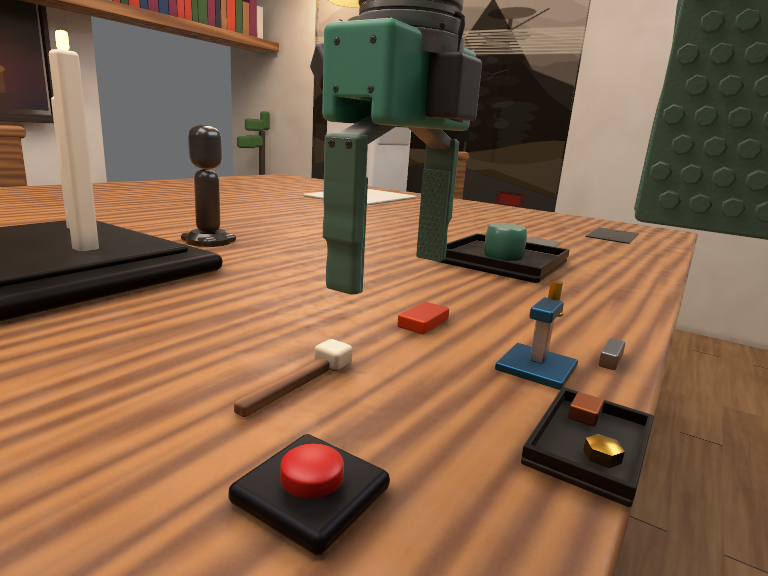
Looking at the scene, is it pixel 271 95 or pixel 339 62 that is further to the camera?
pixel 271 95

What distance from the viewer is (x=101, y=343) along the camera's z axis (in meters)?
0.675

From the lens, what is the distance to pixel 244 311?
82.4 centimetres

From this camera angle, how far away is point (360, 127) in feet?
0.946

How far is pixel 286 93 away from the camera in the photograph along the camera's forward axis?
4.297 metres

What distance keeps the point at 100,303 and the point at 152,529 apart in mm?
542

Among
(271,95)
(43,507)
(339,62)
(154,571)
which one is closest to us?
(339,62)

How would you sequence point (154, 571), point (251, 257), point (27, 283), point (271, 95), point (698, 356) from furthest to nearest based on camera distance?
point (271, 95), point (698, 356), point (251, 257), point (27, 283), point (154, 571)

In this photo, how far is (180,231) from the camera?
135.5cm

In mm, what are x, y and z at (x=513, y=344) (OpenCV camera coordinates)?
(199, 87, 770)

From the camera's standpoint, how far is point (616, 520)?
42.4 centimetres

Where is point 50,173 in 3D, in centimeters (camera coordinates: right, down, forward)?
(-222.0, -76.2, 334.1)

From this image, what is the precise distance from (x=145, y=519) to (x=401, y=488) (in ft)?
0.680

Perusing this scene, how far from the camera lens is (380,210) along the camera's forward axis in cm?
194.3

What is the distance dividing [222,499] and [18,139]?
225.9 cm

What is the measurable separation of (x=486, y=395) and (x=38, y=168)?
3.685 meters

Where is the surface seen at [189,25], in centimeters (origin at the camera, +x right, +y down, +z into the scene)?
(-136.1, -183.7, 351.2)

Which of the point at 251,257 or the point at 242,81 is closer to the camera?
the point at 251,257

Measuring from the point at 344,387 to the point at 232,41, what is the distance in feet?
13.045

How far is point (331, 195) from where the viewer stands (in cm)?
28.9

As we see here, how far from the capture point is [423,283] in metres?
1.047

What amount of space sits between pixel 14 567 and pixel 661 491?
176.1 centimetres

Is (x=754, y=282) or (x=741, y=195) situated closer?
(x=741, y=195)
